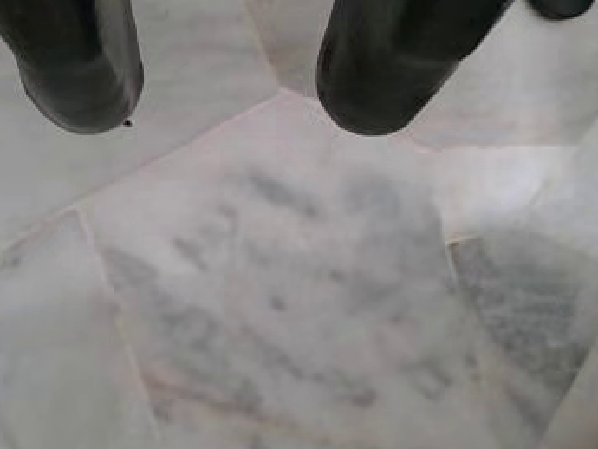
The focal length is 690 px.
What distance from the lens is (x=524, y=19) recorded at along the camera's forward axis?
0.654 meters

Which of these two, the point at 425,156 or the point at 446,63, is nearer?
the point at 446,63

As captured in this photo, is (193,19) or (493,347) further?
(493,347)

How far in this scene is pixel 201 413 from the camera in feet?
2.240

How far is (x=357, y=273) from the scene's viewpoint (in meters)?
0.679

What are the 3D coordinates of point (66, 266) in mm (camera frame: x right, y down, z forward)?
(-218, 40, 632)

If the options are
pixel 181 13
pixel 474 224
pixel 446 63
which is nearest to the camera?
pixel 446 63

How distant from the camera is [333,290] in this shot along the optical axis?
0.679m

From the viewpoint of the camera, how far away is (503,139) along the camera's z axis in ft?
2.220

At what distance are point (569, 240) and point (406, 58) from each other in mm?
680

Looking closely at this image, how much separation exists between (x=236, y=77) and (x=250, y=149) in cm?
6.9

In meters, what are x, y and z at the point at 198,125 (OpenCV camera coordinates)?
(-0.093, -0.090, 0.620)

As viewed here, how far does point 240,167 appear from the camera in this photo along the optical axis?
25.05 inches

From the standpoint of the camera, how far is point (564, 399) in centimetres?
74.8

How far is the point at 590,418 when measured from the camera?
0.759m

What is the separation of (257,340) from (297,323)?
42 mm

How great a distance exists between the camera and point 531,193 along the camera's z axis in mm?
693

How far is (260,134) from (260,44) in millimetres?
83

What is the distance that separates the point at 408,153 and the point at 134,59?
58.6cm

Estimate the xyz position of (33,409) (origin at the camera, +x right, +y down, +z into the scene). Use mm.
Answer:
(-256, 179, 658)

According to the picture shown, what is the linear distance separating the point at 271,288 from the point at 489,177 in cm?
23.6

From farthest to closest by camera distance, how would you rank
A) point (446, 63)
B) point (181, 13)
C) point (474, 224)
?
point (474, 224) → point (181, 13) → point (446, 63)
